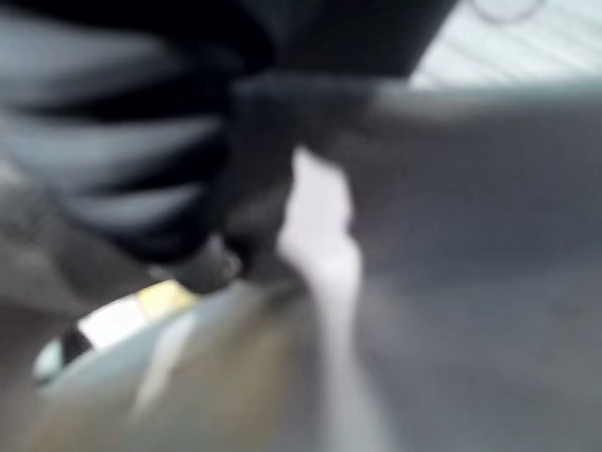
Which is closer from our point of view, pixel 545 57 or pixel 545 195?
pixel 545 195

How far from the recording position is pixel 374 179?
0.103m

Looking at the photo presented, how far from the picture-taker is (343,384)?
94 millimetres

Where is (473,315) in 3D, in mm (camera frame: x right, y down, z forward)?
(53, 22, 85)

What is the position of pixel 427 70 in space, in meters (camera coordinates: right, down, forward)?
(0.281, -0.340, 0.596)

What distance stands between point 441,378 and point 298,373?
0.045 m

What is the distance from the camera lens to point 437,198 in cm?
9.6

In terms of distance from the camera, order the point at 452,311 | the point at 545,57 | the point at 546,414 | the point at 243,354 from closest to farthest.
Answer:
the point at 546,414 < the point at 452,311 < the point at 243,354 < the point at 545,57

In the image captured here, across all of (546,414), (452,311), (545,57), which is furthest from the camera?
(545,57)

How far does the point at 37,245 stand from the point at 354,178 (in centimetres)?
10.9

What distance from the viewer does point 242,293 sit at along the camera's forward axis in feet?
0.451

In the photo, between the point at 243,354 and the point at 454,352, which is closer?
the point at 454,352

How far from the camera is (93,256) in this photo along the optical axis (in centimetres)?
10.7

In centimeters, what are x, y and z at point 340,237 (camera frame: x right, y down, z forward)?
(2.0, -0.1, 11.0)

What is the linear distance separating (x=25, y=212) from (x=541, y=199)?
0.502 feet

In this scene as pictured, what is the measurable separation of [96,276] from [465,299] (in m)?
0.123

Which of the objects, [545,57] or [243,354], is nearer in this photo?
[243,354]

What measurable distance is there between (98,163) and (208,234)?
3.5cm

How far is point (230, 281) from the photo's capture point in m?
0.125

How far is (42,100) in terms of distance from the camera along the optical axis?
2.54 inches

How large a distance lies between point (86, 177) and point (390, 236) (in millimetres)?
92

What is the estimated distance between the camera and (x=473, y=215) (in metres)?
0.091

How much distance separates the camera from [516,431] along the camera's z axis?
0.068 m
